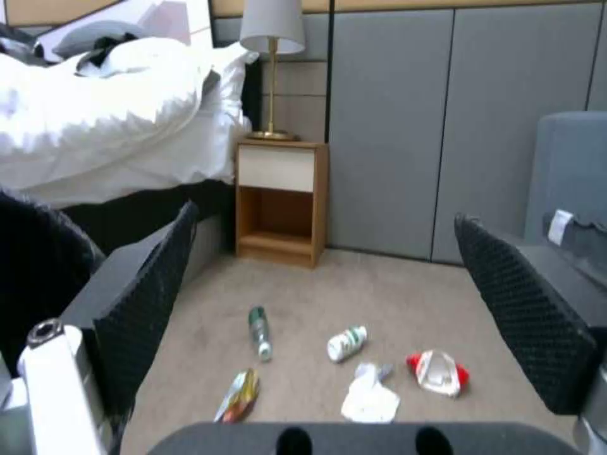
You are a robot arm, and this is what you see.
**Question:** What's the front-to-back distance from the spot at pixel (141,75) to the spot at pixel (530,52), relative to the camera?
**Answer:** 0.9 ft

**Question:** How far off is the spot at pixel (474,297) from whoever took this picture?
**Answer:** 4.0 ft

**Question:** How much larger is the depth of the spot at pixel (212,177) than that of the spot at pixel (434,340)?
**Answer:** 0.9 ft

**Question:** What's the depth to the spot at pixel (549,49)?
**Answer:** 4.3 ft

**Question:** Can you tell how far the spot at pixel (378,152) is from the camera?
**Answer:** 5.1 ft

